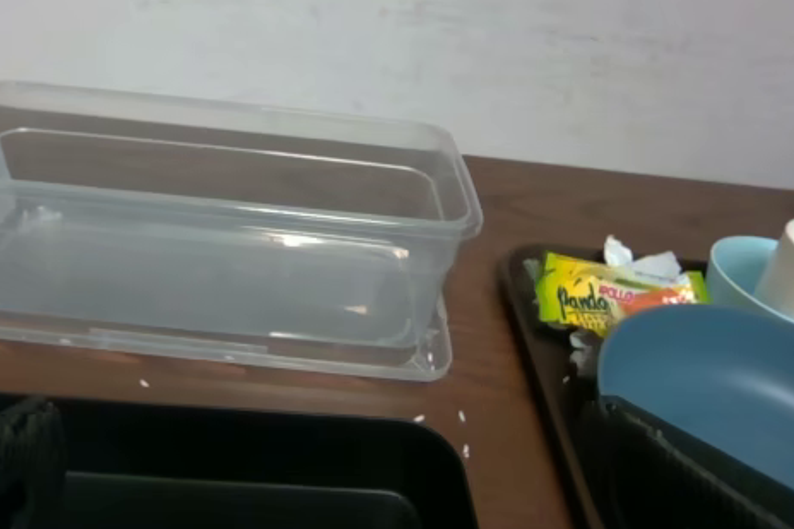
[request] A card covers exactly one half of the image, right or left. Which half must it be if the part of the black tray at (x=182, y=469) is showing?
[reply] Right.
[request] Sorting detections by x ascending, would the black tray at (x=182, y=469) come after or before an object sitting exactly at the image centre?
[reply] Before.
